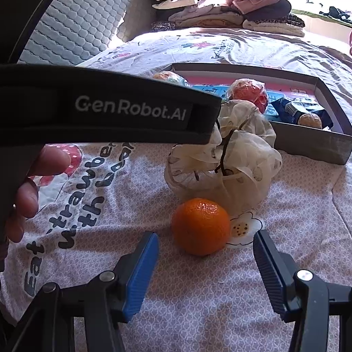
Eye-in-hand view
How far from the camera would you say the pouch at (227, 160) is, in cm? 14.3 centimetres.
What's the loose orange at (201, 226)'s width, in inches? 1.6 inches.
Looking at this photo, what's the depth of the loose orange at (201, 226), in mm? 130 millimetres.
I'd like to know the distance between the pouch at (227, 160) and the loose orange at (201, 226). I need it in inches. 1.9 inches.
